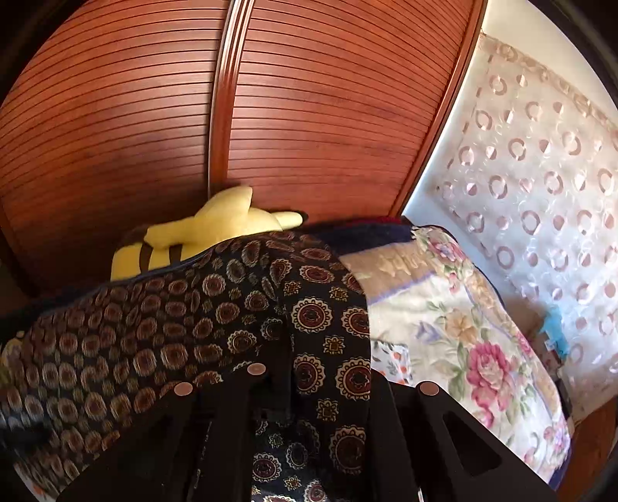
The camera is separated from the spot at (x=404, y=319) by 28 in.
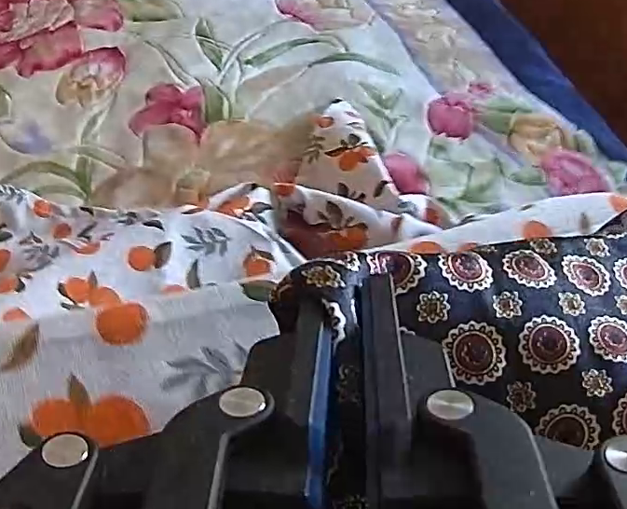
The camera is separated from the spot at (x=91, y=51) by 29 in.
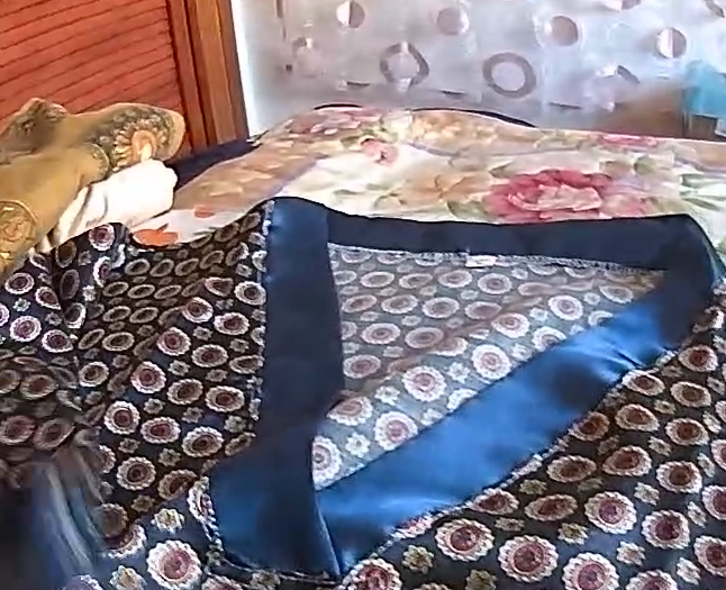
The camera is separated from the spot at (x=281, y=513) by 8 in.
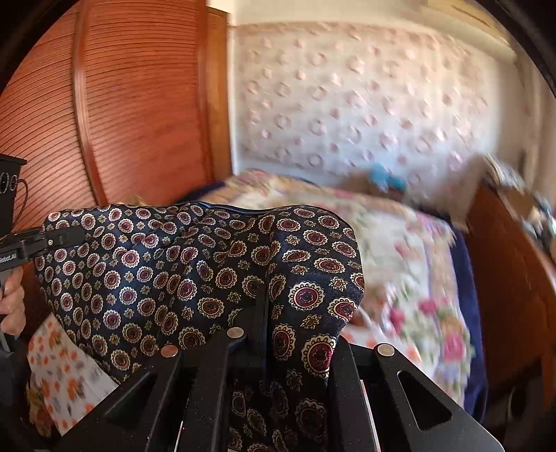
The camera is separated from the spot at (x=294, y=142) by 76 in.
